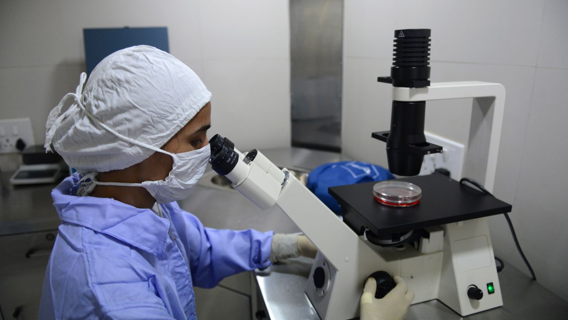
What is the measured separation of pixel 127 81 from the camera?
2.49 feet

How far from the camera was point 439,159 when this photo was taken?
1300 mm

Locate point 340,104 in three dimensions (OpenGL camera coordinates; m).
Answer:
(0.32, 0.32, -2.16)

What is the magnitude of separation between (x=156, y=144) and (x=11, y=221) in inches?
41.7

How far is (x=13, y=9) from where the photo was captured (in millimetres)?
1752

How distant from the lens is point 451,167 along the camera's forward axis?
49.4 inches

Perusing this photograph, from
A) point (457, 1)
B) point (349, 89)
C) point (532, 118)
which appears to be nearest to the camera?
point (532, 118)

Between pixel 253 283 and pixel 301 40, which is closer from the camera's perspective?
pixel 253 283

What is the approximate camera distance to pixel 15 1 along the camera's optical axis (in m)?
1.75

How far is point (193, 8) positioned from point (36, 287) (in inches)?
57.4

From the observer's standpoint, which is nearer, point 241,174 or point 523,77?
point 241,174

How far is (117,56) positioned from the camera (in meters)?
0.79

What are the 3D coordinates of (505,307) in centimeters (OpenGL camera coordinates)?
(54, -36, -93)

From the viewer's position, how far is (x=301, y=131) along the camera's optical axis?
2.27 m

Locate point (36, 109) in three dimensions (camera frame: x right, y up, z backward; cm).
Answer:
(-123, 25, -188)

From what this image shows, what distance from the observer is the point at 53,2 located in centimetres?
178

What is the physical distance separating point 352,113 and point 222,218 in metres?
0.95

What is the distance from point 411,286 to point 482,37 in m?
0.75

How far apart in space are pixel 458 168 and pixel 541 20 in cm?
48

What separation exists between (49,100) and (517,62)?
199cm

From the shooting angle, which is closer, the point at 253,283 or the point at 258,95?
the point at 253,283

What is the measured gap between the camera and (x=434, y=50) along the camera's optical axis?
1.33 m

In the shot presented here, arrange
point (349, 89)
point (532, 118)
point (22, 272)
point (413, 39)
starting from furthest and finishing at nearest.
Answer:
point (349, 89), point (22, 272), point (532, 118), point (413, 39)
